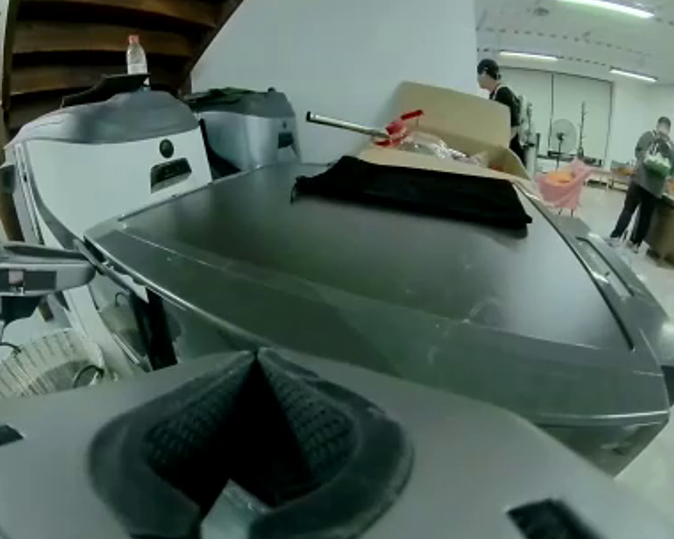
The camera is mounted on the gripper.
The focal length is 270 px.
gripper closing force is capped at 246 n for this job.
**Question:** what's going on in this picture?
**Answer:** it's an indoor workspace with a big dark flat surface holding a black item and an open cardboard box, some grey and white machines on the left, and two people in the background.

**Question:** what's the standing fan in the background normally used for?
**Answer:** it's used to move air around and keep people cool.

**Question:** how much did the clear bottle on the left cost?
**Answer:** can't tell from the photo.

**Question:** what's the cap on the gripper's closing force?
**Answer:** the closing force is capped at 246 n.

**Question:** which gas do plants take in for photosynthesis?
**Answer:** carbon dioxide

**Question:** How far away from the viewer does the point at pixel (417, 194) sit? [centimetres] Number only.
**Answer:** 39.2

